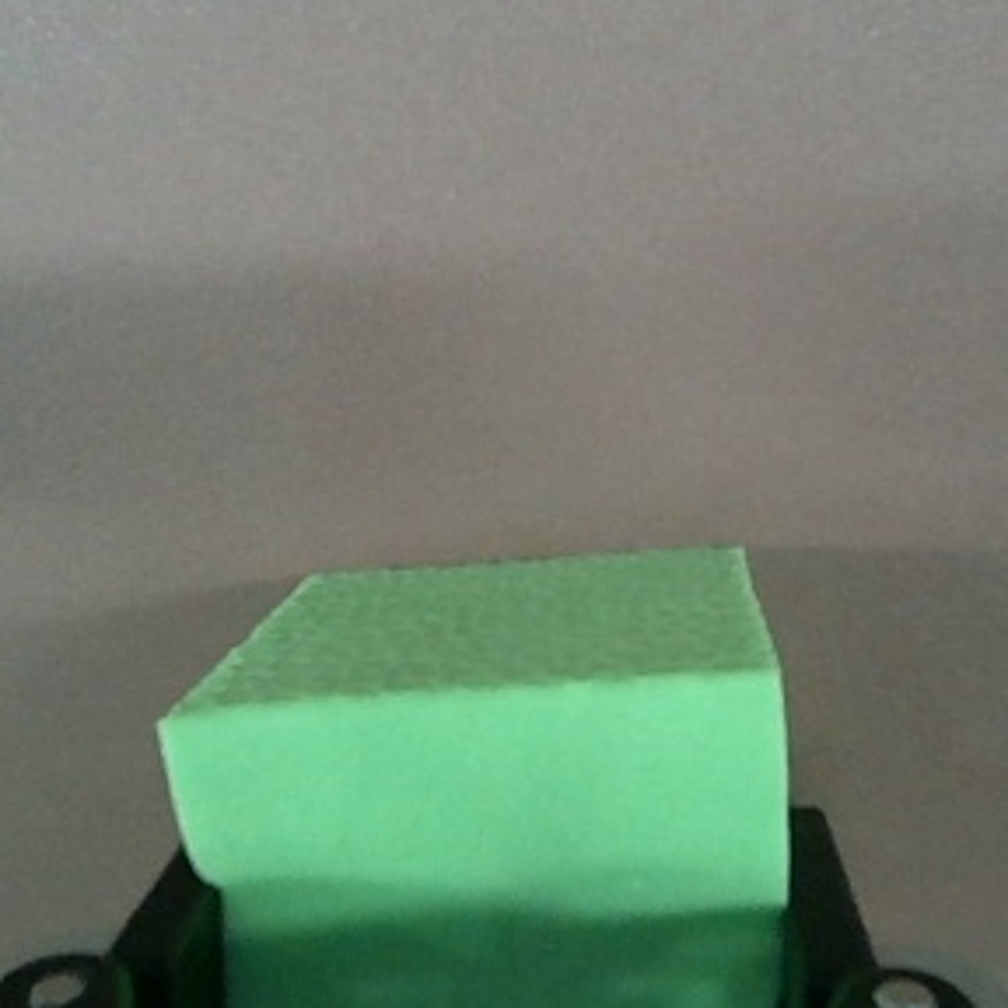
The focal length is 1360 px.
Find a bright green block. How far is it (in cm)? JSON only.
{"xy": [477, 799], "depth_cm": 12.7}
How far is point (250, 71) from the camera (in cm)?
16.7
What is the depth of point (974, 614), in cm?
18.1
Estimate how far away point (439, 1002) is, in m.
0.131
